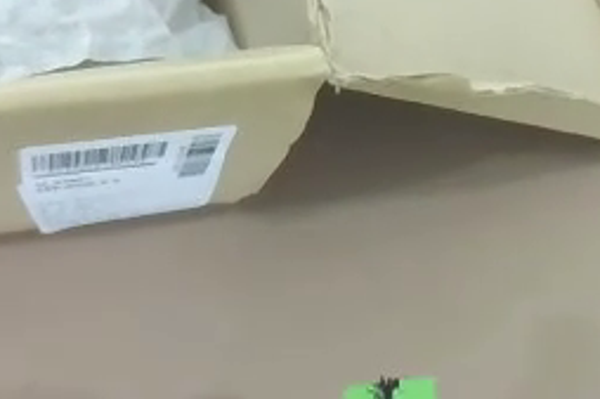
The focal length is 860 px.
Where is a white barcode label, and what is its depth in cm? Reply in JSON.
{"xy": [121, 171], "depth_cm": 20.2}
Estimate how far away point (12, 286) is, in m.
0.261
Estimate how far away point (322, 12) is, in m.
0.184
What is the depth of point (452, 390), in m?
0.296
